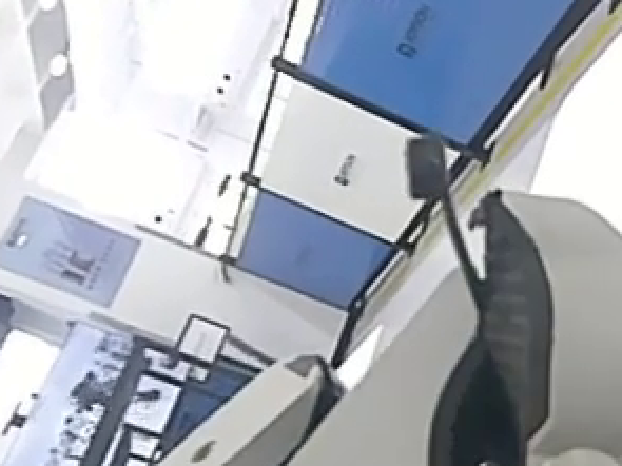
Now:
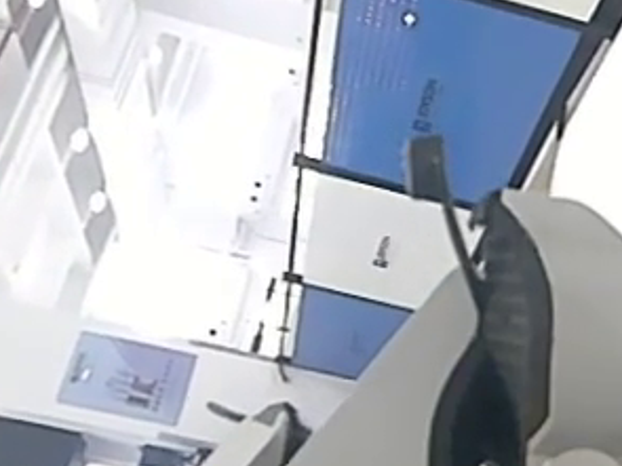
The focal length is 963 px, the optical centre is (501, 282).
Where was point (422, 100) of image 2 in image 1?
[412, 23]
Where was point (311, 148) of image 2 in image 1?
[290, 52]
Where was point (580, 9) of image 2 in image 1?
out of view
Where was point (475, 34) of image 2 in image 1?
out of view
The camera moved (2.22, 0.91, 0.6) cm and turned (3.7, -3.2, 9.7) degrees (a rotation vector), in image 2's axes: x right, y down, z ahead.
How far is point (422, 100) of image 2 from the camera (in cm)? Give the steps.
Same point in image 1: (412, 23)
Lens distortion: small
With the camera's turn undone = (412, 23) rotated by (-3.7, 3.2, -9.7) degrees = (430, 103)
Disparity in x = 430 - 422 = 8 px, too small to triangulate
Estimated depth: about 348.8 cm
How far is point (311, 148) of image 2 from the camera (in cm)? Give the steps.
Same point in image 1: (290, 52)
Lens distortion: small
With the camera's turn undone = (290, 52) rotated by (-3.7, 3.2, -9.7) degrees = (318, 152)
Disparity in x = 318 - 311 = 7 px, too small to triangulate
Estimated depth: about 384.8 cm
